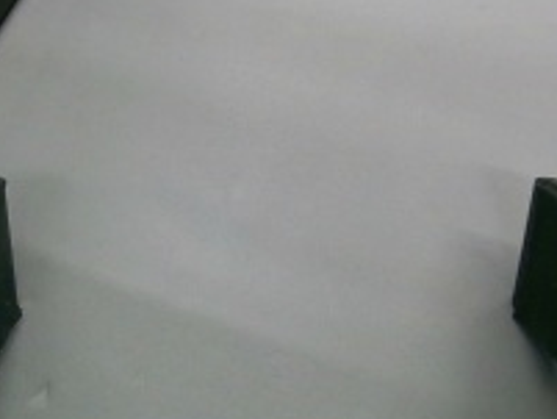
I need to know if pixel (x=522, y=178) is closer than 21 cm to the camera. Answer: Yes
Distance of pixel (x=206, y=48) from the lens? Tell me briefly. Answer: I'd say 14.4 cm.
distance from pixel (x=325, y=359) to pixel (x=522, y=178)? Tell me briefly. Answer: approx 5.7 cm
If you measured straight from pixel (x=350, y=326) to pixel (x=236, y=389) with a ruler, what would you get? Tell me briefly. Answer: Looks like 2.5 cm.
